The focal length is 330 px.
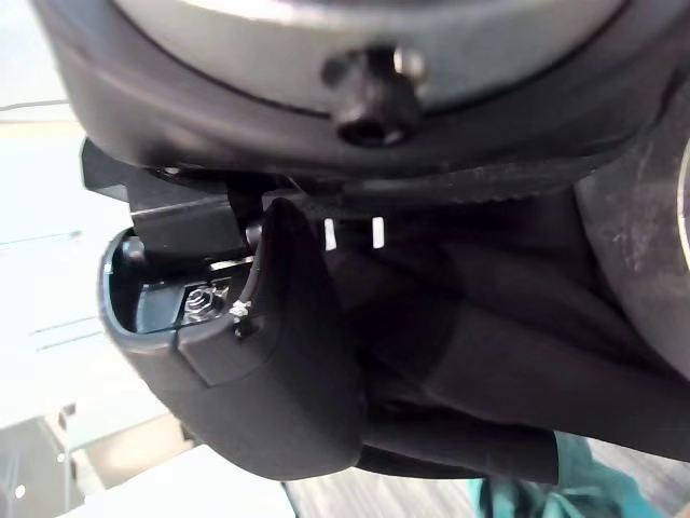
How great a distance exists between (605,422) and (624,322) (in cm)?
3.3

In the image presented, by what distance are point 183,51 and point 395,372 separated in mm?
98

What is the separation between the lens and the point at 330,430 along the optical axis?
80 mm

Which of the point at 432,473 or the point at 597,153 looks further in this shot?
the point at 432,473

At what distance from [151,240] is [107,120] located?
0.070ft

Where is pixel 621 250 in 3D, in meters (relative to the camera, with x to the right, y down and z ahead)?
(0.080, -0.004, 0.096)

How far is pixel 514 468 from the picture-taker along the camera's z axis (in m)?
0.12

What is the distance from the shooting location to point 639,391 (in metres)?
0.10

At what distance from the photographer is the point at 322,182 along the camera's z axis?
0.233 ft

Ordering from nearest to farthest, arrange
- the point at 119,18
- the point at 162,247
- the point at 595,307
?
1. the point at 119,18
2. the point at 162,247
3. the point at 595,307

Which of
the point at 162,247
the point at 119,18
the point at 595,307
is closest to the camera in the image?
the point at 119,18

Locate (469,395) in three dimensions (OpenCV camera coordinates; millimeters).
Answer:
(38, 42, 104)

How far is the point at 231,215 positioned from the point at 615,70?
0.211ft

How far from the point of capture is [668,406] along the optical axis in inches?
3.94

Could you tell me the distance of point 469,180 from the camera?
0.07 metres

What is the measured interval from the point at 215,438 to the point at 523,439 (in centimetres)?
10.2

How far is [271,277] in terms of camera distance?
60mm

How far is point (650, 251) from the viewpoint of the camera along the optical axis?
0.298 feet

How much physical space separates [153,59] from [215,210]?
0.02m

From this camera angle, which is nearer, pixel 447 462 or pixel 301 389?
pixel 301 389

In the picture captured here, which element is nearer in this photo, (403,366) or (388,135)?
(388,135)

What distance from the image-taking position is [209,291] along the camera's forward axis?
6.1 centimetres

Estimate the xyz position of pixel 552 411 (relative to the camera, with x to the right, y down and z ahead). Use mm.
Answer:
(63, 46, 101)
